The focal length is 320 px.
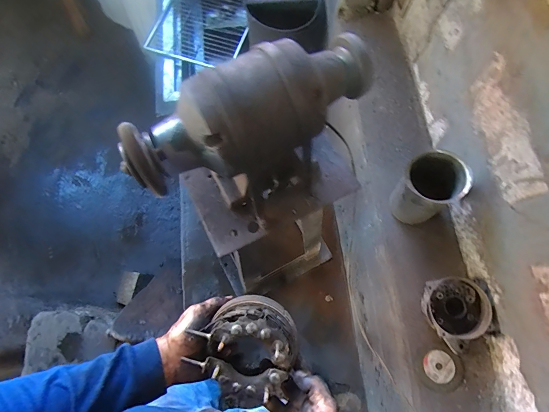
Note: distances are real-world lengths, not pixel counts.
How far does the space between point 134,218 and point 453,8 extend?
2058 mm

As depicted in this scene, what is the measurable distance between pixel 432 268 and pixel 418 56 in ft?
1.992

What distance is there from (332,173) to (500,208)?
368mm

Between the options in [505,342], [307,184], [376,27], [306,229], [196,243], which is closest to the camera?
[307,184]

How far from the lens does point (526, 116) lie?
58.5 centimetres

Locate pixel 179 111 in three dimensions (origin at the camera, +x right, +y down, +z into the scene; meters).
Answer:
(-0.135, -0.135, 0.451)

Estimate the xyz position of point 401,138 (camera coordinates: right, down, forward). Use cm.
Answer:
(37.5, -19.9, 92.9)

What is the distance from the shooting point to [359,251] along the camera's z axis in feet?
3.538

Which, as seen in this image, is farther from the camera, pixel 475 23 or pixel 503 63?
pixel 475 23

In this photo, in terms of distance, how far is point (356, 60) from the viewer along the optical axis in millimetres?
493

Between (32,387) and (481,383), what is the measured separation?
2.801 ft

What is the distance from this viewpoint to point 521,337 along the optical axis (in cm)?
64.5

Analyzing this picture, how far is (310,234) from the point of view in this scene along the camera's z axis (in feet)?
3.259

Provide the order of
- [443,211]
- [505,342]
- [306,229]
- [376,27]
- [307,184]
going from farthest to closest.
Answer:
[376,27] → [306,229] → [443,211] → [505,342] → [307,184]

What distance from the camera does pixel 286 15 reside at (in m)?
1.253

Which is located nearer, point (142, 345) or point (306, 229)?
point (142, 345)

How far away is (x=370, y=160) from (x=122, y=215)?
182.7 cm

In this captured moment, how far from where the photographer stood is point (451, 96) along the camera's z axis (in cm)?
80.8

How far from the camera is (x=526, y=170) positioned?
0.596 m

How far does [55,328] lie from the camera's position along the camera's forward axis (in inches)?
48.29

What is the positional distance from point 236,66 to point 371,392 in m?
1.138

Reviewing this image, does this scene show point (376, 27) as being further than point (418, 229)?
Yes

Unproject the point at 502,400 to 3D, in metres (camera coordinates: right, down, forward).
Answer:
(0.511, 0.435, 0.708)
